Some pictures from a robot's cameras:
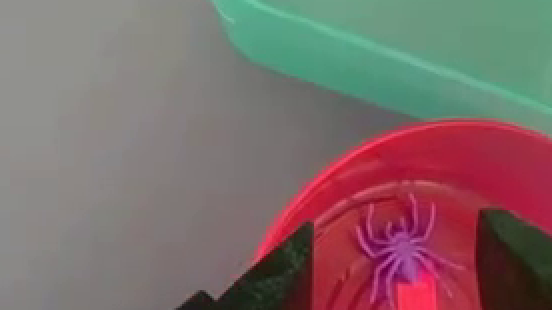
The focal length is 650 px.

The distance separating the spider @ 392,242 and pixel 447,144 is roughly 40 mm.
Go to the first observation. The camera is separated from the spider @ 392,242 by 192 mm.
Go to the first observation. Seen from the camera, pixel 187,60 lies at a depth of 195 mm.
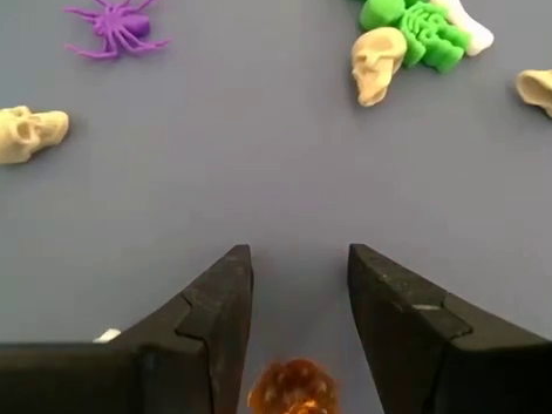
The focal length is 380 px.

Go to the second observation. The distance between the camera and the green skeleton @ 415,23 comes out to 119 mm.
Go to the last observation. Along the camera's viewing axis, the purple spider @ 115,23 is 117 mm out.
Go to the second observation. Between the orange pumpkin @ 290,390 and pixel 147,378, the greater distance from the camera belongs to the orange pumpkin @ 290,390.
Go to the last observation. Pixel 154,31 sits 122 mm from the camera.
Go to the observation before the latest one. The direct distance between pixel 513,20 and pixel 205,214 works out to 121 mm.
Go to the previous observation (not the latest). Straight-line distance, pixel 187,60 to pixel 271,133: 33 mm.
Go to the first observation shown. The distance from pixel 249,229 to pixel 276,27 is 74 mm.
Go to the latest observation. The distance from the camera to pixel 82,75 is 116 mm.
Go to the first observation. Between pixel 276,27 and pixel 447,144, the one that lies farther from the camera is pixel 447,144.
